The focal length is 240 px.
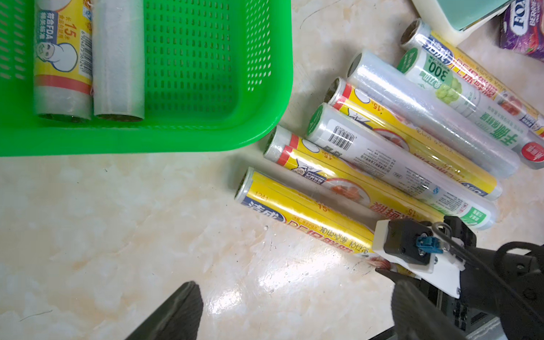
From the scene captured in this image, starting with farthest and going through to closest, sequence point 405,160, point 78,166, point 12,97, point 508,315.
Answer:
1. point 405,160
2. point 78,166
3. point 12,97
4. point 508,315

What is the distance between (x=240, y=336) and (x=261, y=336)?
0.03 metres

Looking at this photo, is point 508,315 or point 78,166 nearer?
point 508,315

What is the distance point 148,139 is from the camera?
188 millimetres

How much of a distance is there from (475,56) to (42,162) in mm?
614

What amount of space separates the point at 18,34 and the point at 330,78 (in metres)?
0.32

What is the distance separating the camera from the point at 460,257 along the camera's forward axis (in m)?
0.22

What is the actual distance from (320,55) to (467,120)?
0.770 ft

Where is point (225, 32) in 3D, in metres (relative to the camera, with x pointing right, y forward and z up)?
(-0.053, 0.288, 0.154)

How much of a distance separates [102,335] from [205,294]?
0.328 feet

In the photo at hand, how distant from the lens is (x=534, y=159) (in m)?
0.36

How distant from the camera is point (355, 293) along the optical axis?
0.33 m

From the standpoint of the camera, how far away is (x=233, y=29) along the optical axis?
0.29 m

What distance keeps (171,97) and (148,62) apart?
1.62 inches

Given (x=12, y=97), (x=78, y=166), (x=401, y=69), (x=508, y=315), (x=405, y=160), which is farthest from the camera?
(x=401, y=69)

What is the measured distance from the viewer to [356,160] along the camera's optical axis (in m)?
0.29

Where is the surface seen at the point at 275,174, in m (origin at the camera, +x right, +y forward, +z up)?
(0.006, 0.305, -0.004)

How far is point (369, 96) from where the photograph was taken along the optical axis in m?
0.30

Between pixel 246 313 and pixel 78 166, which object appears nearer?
pixel 78 166

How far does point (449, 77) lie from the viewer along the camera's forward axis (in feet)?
1.01

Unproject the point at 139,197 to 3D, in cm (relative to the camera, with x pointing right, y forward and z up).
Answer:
(-13.9, 27.3, -2.7)

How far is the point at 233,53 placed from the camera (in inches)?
11.44

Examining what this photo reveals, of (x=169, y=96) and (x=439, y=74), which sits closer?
(x=169, y=96)
